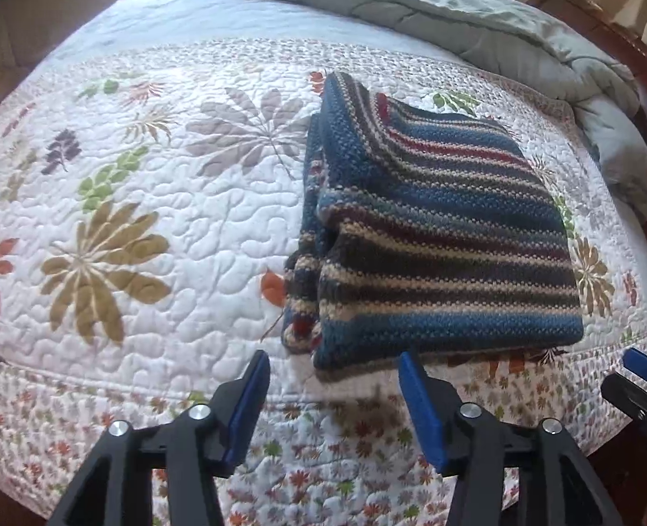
The spot at x=552, y=337 appears at a camera distance of 18.7 cm.
The camera's distance to the spot at x=102, y=417 comes out to 15.4 cm.
Weighing the spot at x=404, y=484 against the spot at x=464, y=56 for camera distance, the nearer is the spot at x=404, y=484.
The estimated depth of the spot at x=166, y=357 from the camera is 18.6 cm.
The estimated depth of the spot at x=142, y=409 from the camera is 17.1 cm.
The 3D distance between the spot at x=503, y=257 and the spot at x=166, y=357 comes to 27.4 cm.
Seen from the camera, the spot at x=503, y=257 lies at a depth of 20.6 cm.
